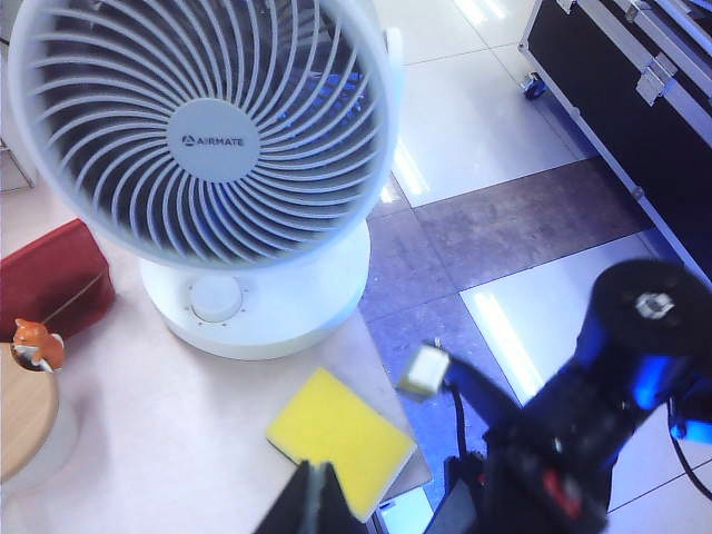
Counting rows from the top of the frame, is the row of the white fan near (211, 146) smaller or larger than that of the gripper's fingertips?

The row number is smaller for the white fan near (211, 146).

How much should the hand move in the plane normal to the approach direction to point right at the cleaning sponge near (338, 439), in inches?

Go 0.5in to the left and 8.9in down.

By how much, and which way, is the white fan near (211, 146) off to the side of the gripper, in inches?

That's 2.8in to the left.

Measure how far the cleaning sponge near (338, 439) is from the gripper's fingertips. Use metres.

My estimate: 0.310m.

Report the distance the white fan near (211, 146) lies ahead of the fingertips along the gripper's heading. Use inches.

7.6in.

